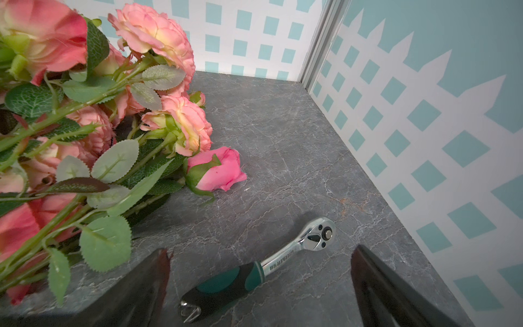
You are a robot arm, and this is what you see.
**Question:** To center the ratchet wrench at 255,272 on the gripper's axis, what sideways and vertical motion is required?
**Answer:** 0.1 in left and 2.2 in down in the gripper's own frame.

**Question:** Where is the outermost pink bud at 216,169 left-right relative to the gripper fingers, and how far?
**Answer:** About 1.7 in left.

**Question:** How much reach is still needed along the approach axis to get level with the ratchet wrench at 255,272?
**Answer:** Still 1.3 in.

